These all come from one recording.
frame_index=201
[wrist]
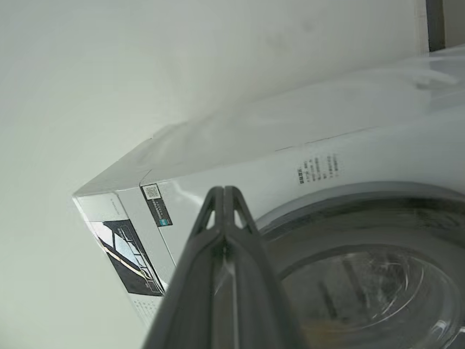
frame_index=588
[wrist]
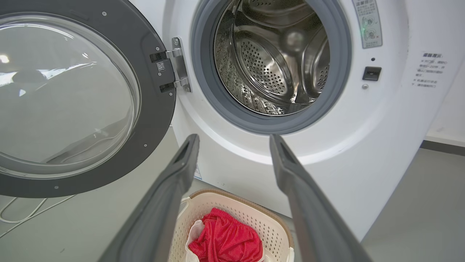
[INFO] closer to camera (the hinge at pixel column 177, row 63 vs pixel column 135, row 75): pixel column 135, row 75
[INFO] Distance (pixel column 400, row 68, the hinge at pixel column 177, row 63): 0.443 m
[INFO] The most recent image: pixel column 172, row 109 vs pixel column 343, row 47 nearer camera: pixel column 343, row 47
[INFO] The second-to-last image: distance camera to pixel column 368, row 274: 0.443 m
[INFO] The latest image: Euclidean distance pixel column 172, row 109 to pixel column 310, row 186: 0.467 m
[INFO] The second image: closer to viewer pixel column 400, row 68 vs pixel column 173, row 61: pixel column 400, row 68
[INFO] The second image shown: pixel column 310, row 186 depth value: 0.072 m
